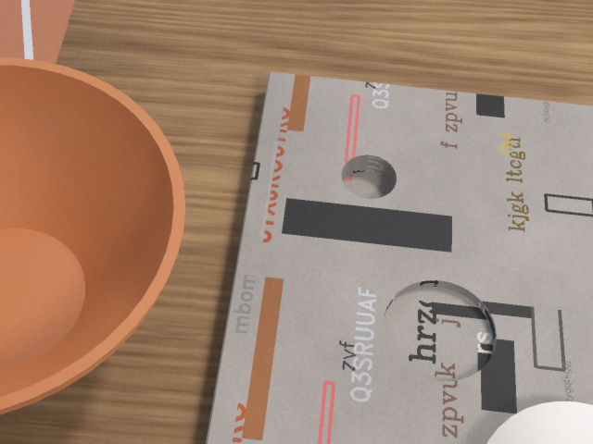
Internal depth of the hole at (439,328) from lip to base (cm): 0.4
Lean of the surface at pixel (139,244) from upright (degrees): 36
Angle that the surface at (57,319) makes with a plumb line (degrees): 90
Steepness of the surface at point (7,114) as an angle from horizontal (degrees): 58
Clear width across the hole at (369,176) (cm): 1.7
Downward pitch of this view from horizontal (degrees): 55
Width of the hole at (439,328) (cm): 3.1
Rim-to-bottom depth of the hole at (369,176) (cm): 0.8
